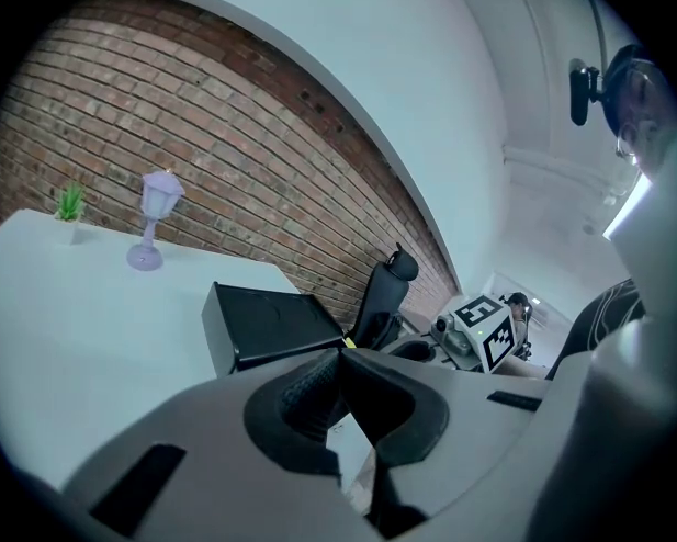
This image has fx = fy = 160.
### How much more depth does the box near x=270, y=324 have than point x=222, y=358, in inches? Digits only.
3.0

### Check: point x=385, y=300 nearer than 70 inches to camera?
yes

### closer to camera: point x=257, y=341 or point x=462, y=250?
point x=257, y=341

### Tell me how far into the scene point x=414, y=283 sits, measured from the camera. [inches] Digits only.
58.0

